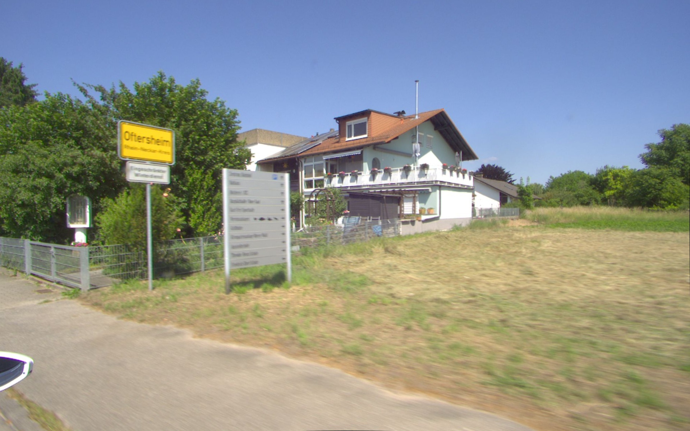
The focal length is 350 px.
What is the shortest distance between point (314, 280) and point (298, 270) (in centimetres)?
147

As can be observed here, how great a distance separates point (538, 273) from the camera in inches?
341

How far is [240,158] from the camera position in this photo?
14.0 metres

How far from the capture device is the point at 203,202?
12.5 meters

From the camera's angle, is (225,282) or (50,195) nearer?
(225,282)

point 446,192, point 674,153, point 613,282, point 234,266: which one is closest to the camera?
point 234,266

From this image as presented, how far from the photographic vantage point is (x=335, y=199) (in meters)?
16.9

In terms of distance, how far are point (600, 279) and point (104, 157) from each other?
42.4ft

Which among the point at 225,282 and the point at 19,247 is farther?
the point at 19,247

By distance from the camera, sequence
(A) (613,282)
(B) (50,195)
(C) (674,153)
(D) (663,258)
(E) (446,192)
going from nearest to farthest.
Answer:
1. (A) (613,282)
2. (B) (50,195)
3. (D) (663,258)
4. (E) (446,192)
5. (C) (674,153)

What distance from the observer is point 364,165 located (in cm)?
2479

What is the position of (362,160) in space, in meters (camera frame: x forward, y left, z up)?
(26.93, -1.28, 4.50)

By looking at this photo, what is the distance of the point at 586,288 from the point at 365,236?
899 centimetres

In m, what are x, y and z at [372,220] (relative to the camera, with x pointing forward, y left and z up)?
(16.78, -1.26, 0.06)

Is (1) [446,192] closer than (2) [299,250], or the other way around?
(2) [299,250]

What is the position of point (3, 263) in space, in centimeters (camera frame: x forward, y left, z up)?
(1062, 1031, -121)

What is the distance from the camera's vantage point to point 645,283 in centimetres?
730

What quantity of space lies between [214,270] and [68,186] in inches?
192

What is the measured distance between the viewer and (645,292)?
22.2 feet

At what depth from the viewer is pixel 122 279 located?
27.6ft

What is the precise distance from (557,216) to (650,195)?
19.3 metres

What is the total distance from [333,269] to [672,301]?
284 inches

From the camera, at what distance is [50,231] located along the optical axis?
1014 cm
